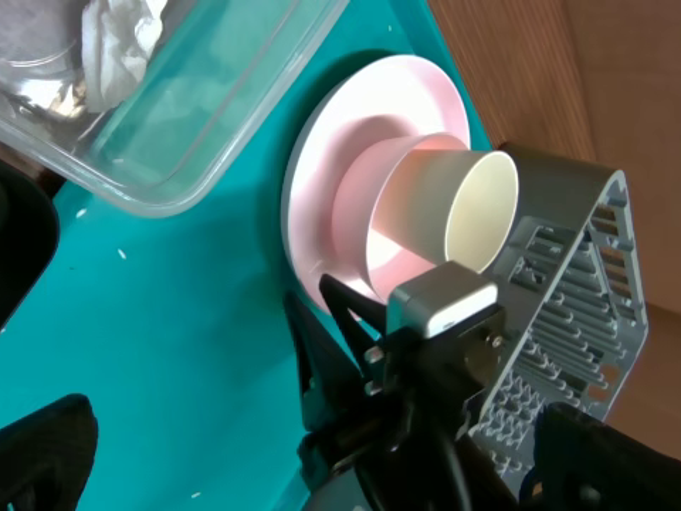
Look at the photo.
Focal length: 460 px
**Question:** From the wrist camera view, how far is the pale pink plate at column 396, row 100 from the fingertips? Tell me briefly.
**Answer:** The gap is 10.2in.

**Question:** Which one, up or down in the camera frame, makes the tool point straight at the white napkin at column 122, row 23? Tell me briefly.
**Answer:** The answer is up.

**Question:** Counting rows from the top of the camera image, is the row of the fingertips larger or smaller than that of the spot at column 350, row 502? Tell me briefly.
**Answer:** The row number is smaller for the fingertips.

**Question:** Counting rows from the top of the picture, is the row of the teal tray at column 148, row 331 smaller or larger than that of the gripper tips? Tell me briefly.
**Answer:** The row number is smaller for the teal tray at column 148, row 331.

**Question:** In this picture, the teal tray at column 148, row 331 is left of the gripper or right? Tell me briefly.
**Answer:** Left, no doubt.

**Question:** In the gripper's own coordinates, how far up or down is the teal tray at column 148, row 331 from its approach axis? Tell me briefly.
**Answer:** Move 3.2in down.

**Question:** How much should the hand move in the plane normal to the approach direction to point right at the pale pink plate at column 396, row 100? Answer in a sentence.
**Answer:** It's 2.1in to the right and 1.2in up in the gripper's frame.

